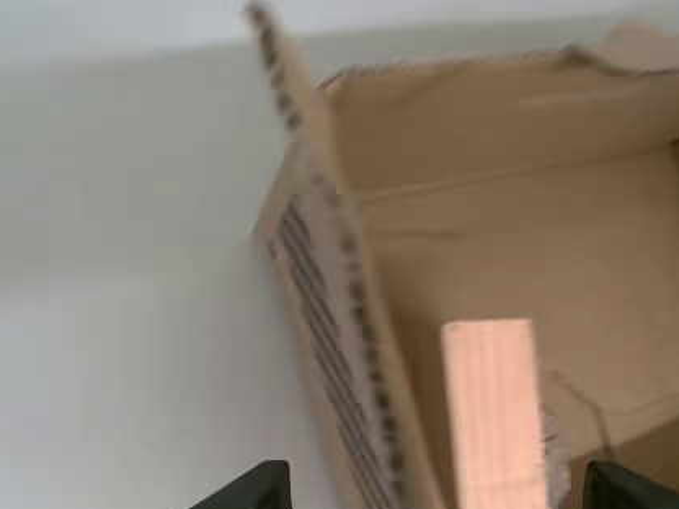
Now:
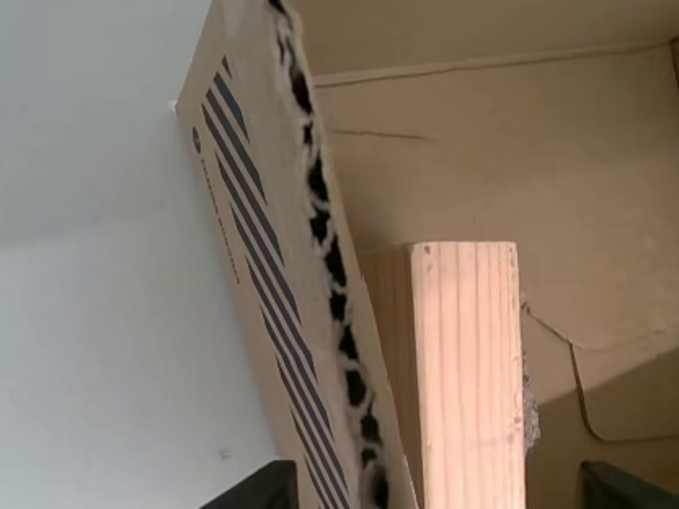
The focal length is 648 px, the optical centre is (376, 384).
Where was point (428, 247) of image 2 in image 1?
[456, 325]
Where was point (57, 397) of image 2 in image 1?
[161, 455]
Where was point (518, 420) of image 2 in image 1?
[541, 466]
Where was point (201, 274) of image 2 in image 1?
[275, 354]
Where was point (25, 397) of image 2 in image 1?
[136, 455]
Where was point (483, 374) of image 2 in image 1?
[508, 427]
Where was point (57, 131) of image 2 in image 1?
[166, 246]
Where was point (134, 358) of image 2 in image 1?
[221, 422]
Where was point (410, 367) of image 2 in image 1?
[445, 422]
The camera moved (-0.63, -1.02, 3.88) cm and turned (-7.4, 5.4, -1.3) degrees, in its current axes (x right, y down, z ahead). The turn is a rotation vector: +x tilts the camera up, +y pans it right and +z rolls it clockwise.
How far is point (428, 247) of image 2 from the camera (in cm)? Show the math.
Same point in image 1: (456, 325)
Lens distortion: small
Without the rotation = (456, 325) rotated by (7.4, -5.4, 1.3) degrees = (398, 241)
Disparity in x = 398 - 428 = -30 px
Pixels from centre = 398 - 376 = 22 px
Depth = (focal length * move right - pixels from centre * move ahead) / disparity = (648 * (-0.63) - 22 * 3.88) / (-30) = (-408.24 - 85.36) / (-30) = -493.6 / (-30) = 16.5 cm
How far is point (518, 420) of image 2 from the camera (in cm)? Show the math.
Same point in image 1: (541, 466)
Lens distortion: small
Without the rotation = (541, 466) rotated by (7.4, -5.4, 1.3) degrees = (475, 384)
Disparity in x = 475 - 518 = -43 px
Pixels from centre = 475 - 376 = 99 px
Depth = (focal length * move right - pixels from centre * move ahead) / disparity = (648 * (-0.63) - 99 * 3.88) / (-43) = (-408.24 - 384.12) / (-43) = -792.36 / (-43) = 18.4 cm
